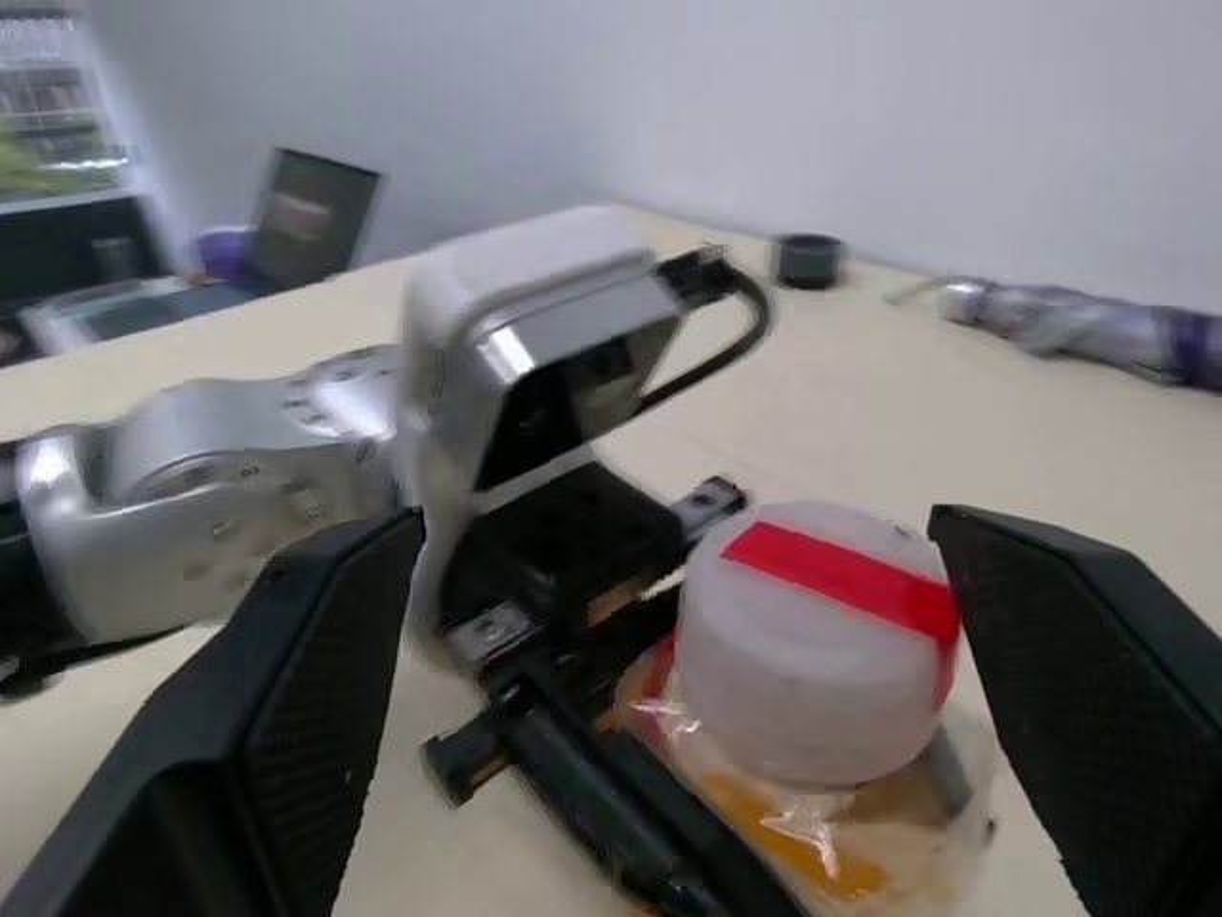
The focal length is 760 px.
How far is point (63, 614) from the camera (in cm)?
18.4
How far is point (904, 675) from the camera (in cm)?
10.3
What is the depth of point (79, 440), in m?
0.191
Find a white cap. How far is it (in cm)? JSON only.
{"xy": [816, 640], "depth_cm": 10.7}
